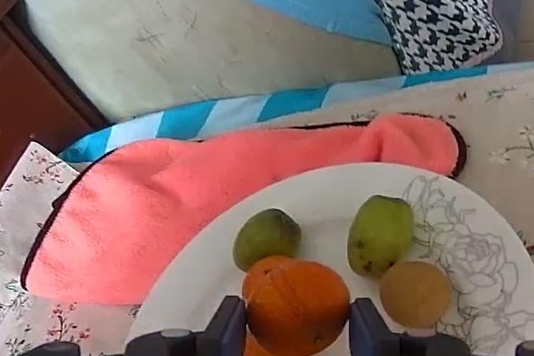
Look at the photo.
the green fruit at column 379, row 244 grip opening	27 mm.
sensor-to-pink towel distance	328 mm.
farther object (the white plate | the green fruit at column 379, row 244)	The green fruit.
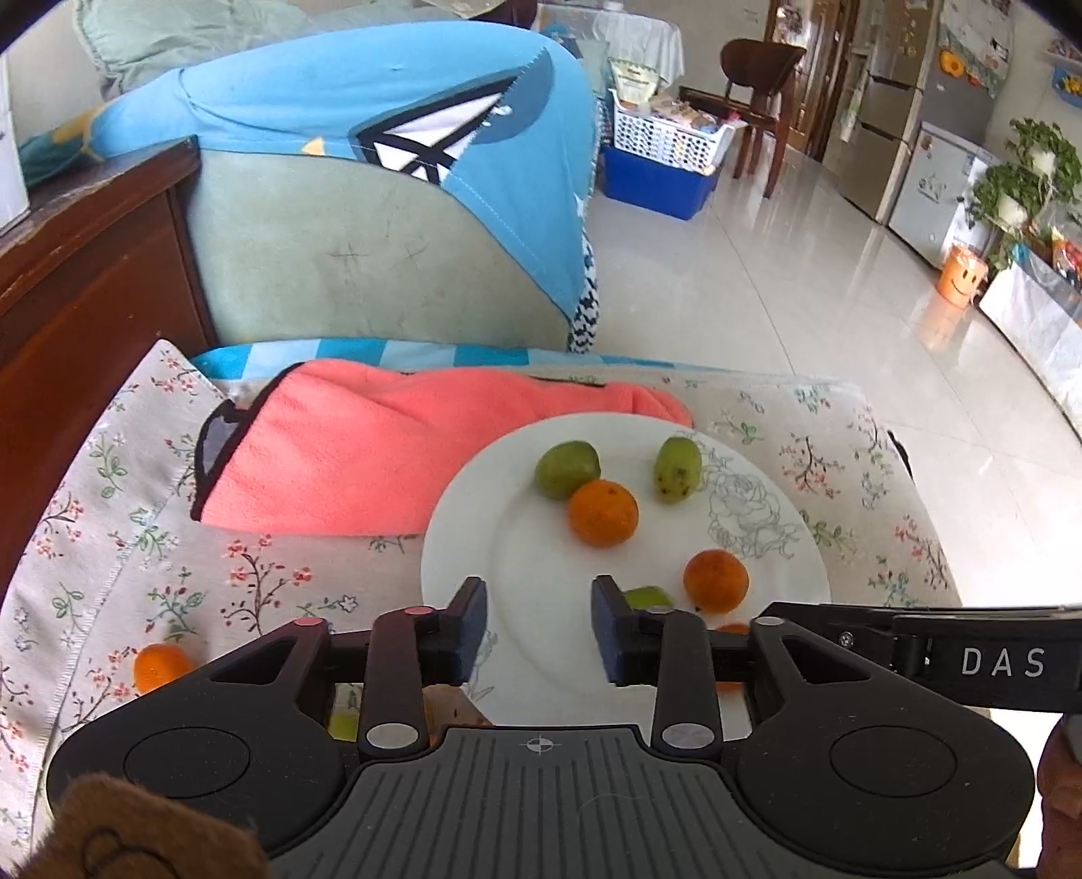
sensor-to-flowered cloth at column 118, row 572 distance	213 mm.
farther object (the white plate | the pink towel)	The pink towel.
